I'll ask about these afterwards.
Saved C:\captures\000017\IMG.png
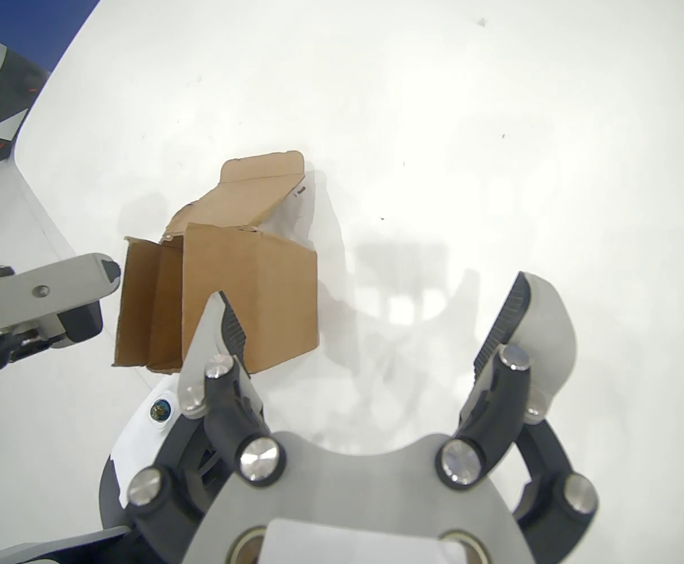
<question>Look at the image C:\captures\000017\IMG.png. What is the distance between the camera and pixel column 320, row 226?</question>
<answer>The camera is 23.2 cm from pixel column 320, row 226.</answer>
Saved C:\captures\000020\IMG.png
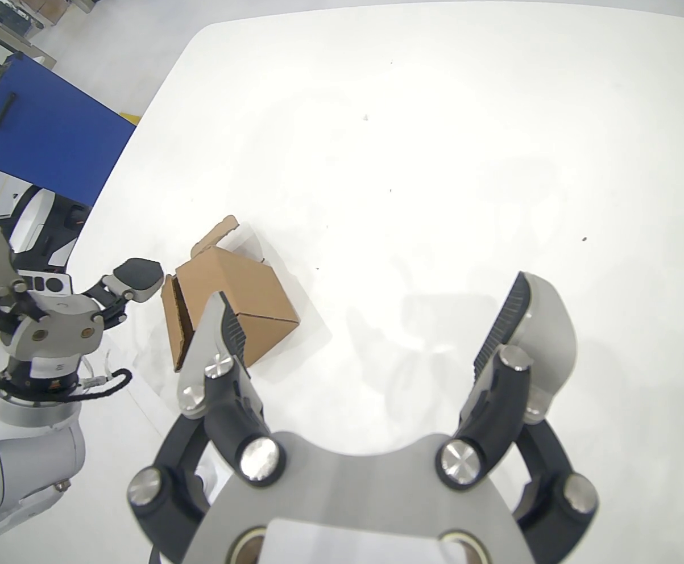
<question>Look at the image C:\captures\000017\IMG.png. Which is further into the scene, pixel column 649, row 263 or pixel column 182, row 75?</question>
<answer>Pixel column 182, row 75 is the more distant one.</answer>
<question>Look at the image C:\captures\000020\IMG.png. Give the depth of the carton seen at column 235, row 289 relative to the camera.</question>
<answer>It's 24.2 cm away.</answer>
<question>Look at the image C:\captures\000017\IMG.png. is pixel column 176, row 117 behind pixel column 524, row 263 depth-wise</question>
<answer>Yes.</answer>
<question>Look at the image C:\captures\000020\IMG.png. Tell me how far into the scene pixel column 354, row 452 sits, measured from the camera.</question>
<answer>The camera is 23.5 cm from pixel column 354, row 452.</answer>
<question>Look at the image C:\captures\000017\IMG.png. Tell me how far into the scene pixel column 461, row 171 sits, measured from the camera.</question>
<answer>Its depth is about 20.3 cm.</answer>
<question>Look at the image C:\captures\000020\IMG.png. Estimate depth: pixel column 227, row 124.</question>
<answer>Pixel column 227, row 124 sits about 42.0 cm away.</answer>
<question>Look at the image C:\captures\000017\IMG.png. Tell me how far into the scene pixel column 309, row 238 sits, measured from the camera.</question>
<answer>Estimated at 23.4 cm.</answer>
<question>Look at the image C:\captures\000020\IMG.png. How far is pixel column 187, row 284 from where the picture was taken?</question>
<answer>26.3 cm from the camera.</answer>
